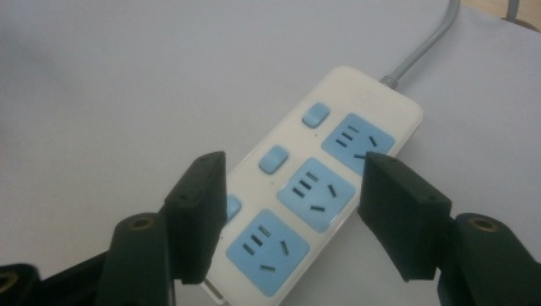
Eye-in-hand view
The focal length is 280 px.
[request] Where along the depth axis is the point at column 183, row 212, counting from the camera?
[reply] 70 millimeters
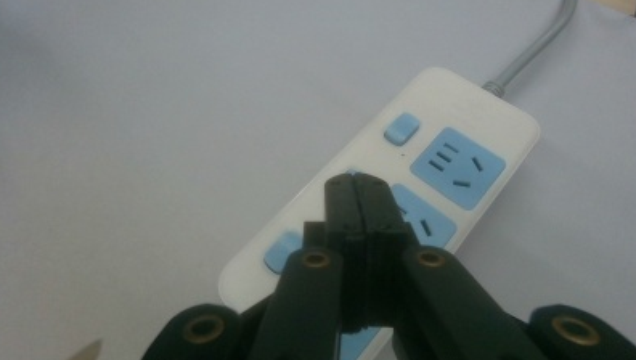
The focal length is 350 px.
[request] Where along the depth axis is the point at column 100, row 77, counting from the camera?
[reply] 249 millimeters
